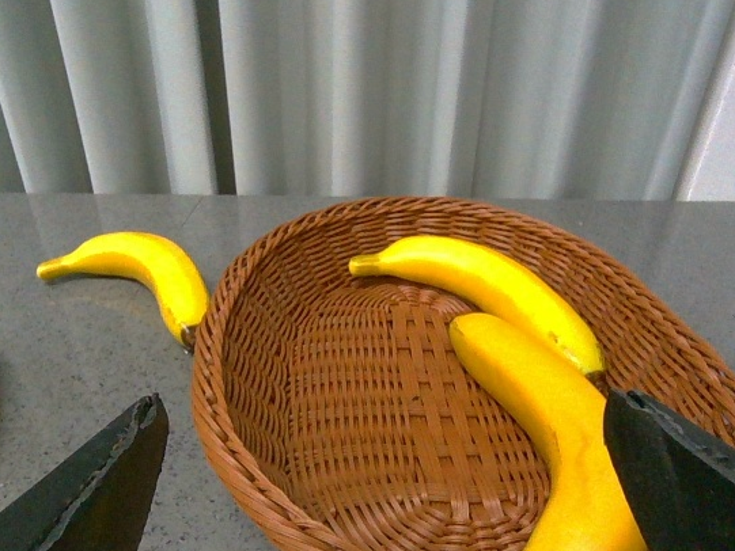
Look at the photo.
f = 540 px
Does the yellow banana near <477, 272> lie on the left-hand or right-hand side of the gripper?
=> right
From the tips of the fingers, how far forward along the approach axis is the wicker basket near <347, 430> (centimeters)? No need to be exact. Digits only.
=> 14
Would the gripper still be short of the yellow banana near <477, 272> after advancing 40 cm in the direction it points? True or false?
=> false
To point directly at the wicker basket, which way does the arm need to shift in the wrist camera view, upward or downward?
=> down
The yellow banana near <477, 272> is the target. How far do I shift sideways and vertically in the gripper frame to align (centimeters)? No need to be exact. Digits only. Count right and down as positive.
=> [10, 11]
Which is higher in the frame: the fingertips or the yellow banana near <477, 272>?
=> the yellow banana near <477, 272>
